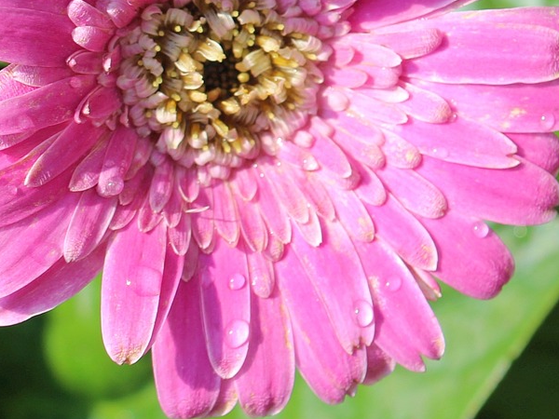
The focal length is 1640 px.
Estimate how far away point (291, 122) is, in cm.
19.5
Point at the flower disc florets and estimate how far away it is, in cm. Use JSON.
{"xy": [222, 67], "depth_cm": 20.0}
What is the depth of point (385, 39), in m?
0.184
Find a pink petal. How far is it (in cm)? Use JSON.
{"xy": [517, 104], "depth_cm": 17.6}
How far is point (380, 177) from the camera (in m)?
0.185
